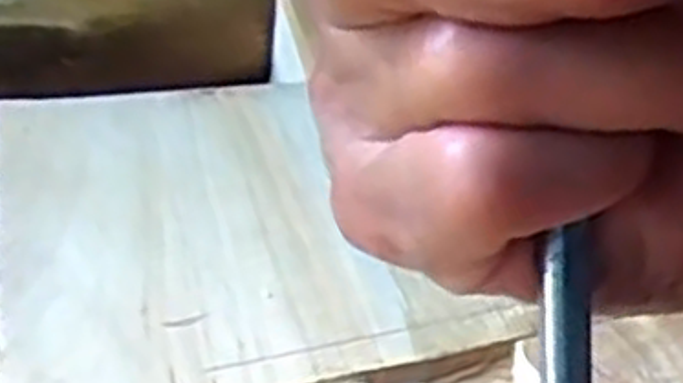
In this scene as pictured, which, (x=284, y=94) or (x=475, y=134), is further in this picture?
(x=284, y=94)

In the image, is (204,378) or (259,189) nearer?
(204,378)

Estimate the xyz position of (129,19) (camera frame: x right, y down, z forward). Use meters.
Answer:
(-0.078, -0.063, 0.438)

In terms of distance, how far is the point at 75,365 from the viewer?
0.281 metres

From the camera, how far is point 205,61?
0.458 metres

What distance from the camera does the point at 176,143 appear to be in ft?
1.173

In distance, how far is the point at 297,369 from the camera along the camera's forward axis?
0.948ft

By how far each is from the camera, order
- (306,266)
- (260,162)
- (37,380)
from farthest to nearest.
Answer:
(260,162) > (306,266) > (37,380)

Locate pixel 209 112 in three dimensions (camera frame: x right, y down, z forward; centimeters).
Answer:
(-4.1, -2.5, 37.2)

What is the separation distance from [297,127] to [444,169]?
20.8 cm

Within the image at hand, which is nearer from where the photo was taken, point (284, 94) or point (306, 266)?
point (306, 266)

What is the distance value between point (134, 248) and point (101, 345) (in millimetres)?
38

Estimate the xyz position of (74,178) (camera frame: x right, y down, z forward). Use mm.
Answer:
(-78, -4, 342)

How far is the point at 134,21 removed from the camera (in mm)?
440

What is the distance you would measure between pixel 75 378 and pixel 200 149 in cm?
9.9

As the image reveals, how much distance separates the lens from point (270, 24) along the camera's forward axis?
0.464 meters

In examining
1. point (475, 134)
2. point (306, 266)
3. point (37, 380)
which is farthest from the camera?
point (306, 266)

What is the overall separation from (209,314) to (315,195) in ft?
0.201

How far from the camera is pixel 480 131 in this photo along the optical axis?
16.7 cm

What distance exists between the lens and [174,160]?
35.1 centimetres

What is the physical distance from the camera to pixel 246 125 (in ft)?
1.215

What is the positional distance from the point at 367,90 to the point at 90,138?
0.187 metres

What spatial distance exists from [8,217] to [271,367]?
89mm
